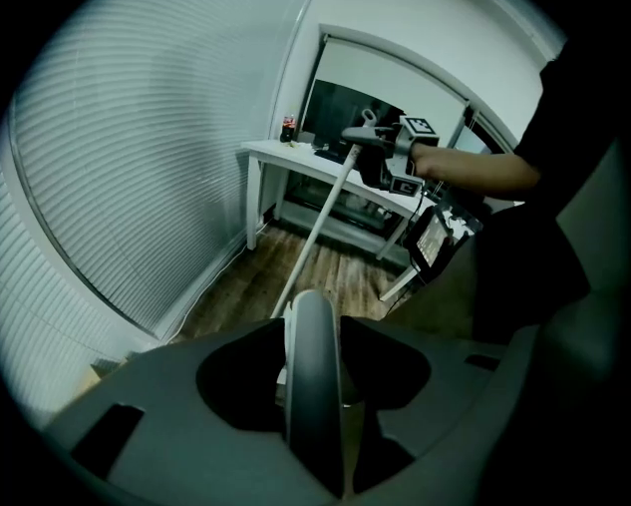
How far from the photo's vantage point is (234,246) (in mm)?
1021

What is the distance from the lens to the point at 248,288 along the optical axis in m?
0.89

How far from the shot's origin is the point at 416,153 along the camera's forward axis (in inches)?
8.22

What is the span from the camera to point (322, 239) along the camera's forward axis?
57.30 inches

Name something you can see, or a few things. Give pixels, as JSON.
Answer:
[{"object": "dustpan handle", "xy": [316, 402]}]

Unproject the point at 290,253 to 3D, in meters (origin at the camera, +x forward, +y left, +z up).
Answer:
(1.206, 0.203, 0.000)

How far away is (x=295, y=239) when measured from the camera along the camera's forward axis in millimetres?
1338

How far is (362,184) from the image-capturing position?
2.069 ft

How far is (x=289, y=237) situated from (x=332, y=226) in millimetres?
478

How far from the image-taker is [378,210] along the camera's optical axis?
2.23 m

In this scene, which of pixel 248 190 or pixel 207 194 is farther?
pixel 248 190

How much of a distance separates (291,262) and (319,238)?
1.466ft

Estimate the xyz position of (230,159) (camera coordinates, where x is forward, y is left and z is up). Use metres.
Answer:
(0.641, 0.443, 0.491)

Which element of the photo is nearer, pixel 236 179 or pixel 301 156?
pixel 301 156

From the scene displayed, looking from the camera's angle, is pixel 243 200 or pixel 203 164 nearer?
pixel 203 164

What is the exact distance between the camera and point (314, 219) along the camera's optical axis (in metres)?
1.55

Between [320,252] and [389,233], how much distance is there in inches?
35.12

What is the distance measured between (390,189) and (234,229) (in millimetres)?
1009
